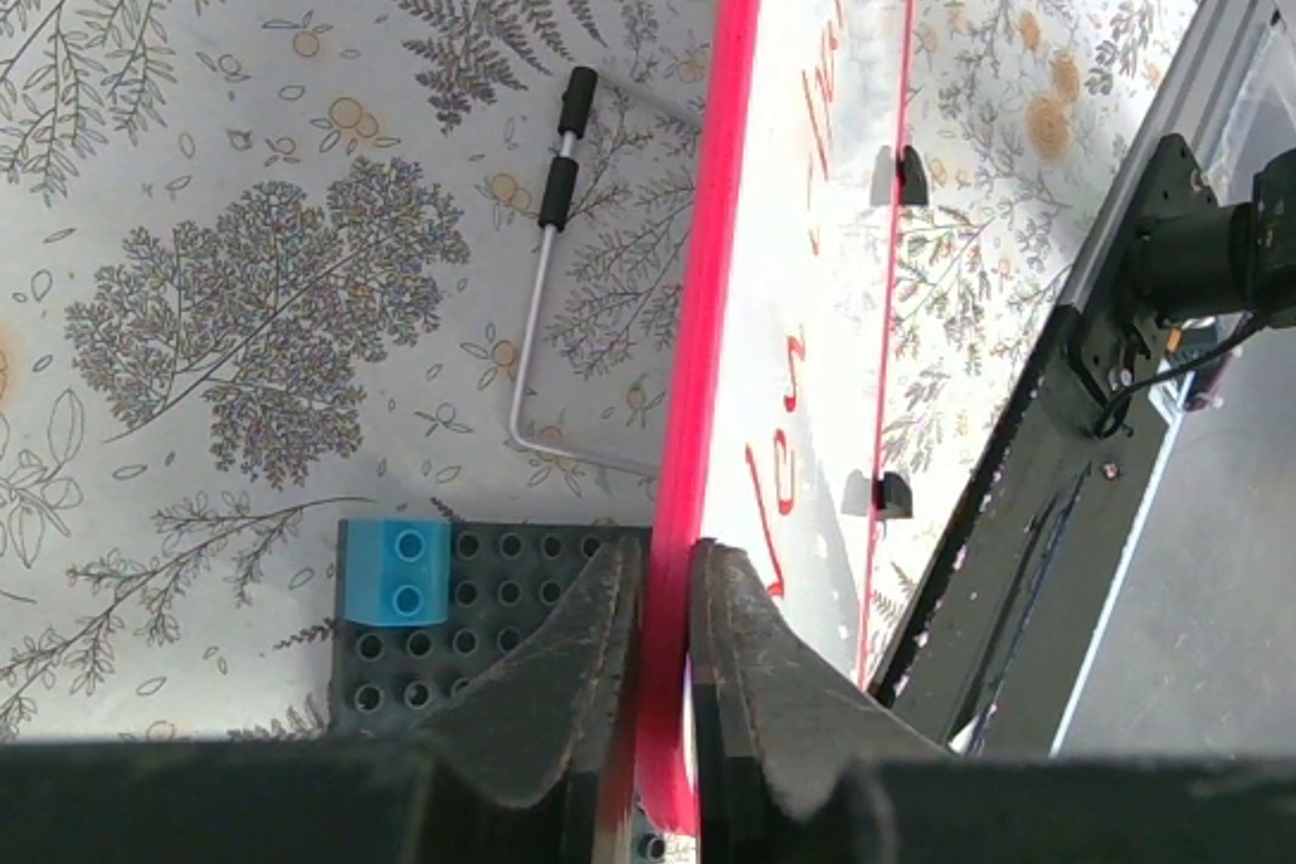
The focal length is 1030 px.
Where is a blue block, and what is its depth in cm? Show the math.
Position in the image: (394, 551)
Opposite edges: (339, 573), (449, 573)
Apparent span = 449 - 339 = 110 px
Real span ≈ 3.4 cm
Distance = focal length · real span / apparent span = 1030 · 3.4 / 110 = 31.8 cm
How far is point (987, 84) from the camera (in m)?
0.552
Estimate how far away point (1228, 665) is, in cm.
67.4
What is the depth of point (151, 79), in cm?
30.3
